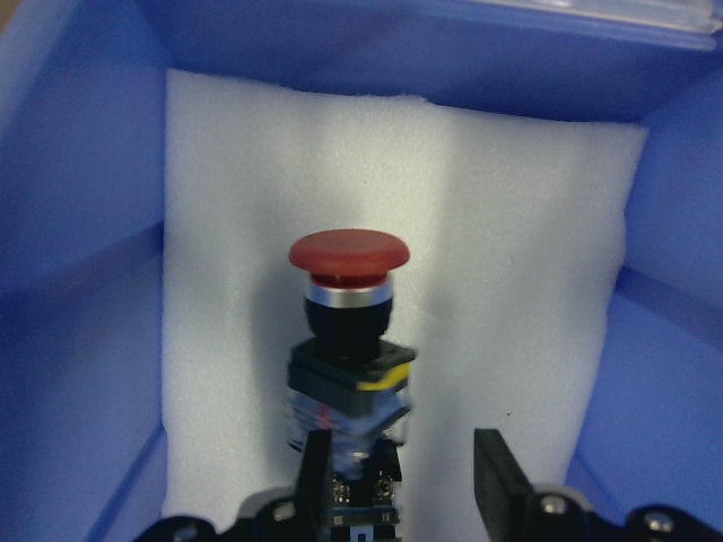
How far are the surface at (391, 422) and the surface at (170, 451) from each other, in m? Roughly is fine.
approx. 0.10m

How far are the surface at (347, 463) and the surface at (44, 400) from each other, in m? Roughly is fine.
approx. 0.09m

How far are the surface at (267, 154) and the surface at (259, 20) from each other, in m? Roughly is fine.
approx. 0.05m

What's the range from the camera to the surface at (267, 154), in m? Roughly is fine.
approx. 0.19m

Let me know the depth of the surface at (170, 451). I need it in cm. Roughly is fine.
approx. 21cm

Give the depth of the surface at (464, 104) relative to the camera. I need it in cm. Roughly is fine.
approx. 19cm

